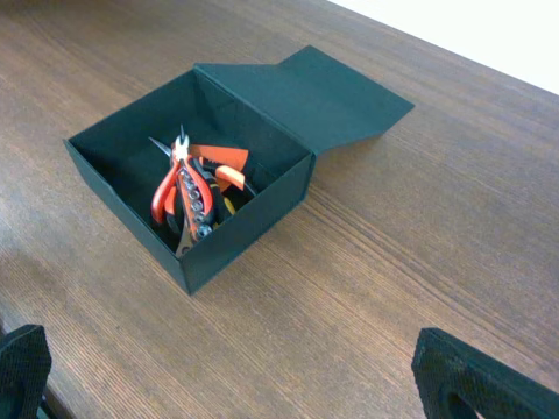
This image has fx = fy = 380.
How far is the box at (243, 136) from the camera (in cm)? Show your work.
Physical size ~ 21.3 cm
Edge pixels: (189, 72), (299, 202)
Size in the image = sqrt((299 - 189)**2 + (202 - 72)**2) = 170 px
Distance = focal length * physical size / size in the image = 380 * 21.3 / 170 = 47.6 cm
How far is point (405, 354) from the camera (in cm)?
35.8
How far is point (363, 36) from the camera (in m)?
0.644
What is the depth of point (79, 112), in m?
0.545
